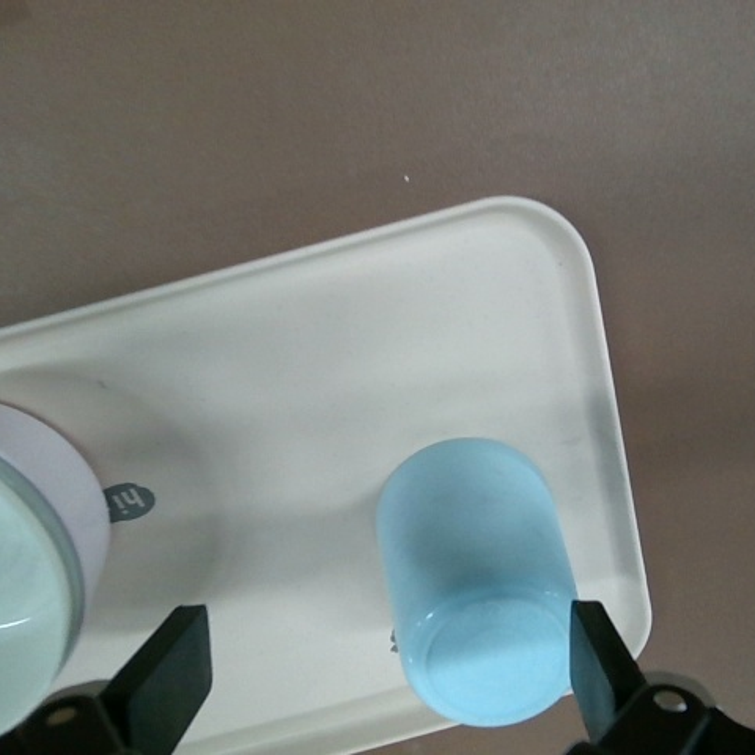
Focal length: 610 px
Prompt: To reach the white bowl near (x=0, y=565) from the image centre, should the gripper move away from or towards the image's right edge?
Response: away from

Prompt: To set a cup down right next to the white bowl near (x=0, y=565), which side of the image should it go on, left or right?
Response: left

